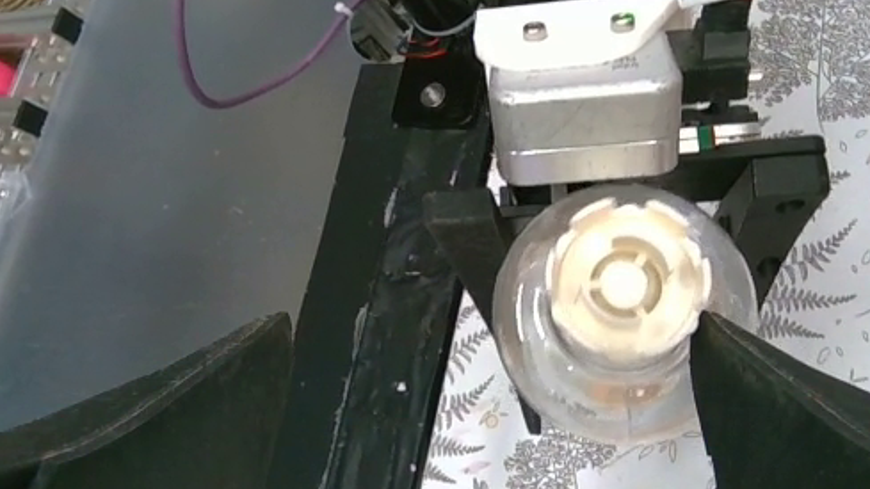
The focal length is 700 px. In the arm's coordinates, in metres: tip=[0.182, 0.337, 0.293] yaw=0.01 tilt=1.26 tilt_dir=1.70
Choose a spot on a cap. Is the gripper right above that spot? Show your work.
Cap: at (630, 278)
Where the gripper would land: (519, 349)
Gap right in the picture ≈ 0.032 m
Gap up in the picture ≈ 0.005 m
Picture right, in the arm's axes = (cos(yaw), sin(yaw)) = (cos(0.01), sin(0.01)) = (1.000, 0.010)
Picture up, in the arm's axes = (-sin(yaw), cos(yaw)) = (-0.010, 1.000)
Move = gap right × picture right + gap up × picture up = 0.032 × (1.000, 0.010) + 0.005 × (-0.010, 1.000) = (0.032, 0.005) m
Target = tip + move = (0.182, 0.337) + (0.032, 0.005) = (0.214, 0.342) m
Distance to move = √(0.032² + 0.005²) = 0.032 m
Lined up (within 0.02 m)? 0.032 ≥ 0.02, so no
